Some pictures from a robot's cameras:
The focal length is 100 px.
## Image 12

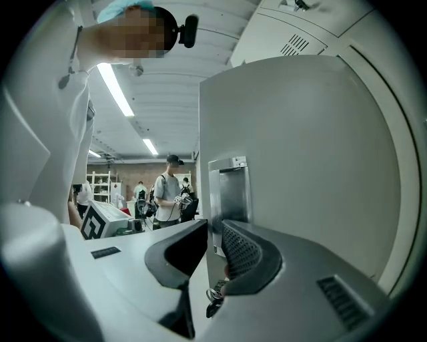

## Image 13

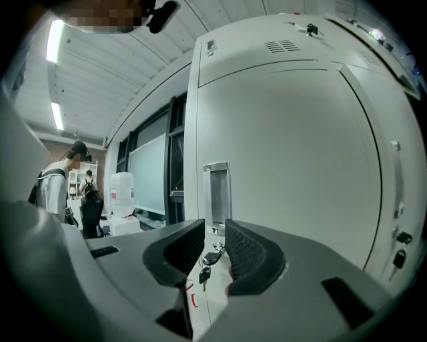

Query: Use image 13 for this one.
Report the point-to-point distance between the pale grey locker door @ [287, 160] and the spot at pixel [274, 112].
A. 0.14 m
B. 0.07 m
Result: B
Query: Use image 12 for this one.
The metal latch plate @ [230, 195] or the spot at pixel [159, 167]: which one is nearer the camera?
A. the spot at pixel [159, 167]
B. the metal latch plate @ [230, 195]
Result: B
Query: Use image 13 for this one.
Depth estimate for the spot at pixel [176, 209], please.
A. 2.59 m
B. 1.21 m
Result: B
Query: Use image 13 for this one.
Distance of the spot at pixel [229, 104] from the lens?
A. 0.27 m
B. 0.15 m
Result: B
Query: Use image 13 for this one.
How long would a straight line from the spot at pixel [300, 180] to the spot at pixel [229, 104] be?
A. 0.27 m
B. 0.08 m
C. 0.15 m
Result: C
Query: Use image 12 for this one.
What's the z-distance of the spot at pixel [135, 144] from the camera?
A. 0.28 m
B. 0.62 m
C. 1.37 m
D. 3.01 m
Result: D
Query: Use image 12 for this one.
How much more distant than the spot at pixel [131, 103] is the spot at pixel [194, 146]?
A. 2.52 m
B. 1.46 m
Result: A
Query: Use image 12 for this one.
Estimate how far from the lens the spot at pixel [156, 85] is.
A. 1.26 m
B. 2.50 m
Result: A
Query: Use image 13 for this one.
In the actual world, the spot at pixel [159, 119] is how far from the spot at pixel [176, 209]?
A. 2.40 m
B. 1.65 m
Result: B
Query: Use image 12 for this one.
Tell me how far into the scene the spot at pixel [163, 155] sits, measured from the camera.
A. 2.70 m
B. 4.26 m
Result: B
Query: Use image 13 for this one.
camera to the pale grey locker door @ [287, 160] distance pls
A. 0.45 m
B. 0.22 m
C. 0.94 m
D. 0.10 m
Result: D
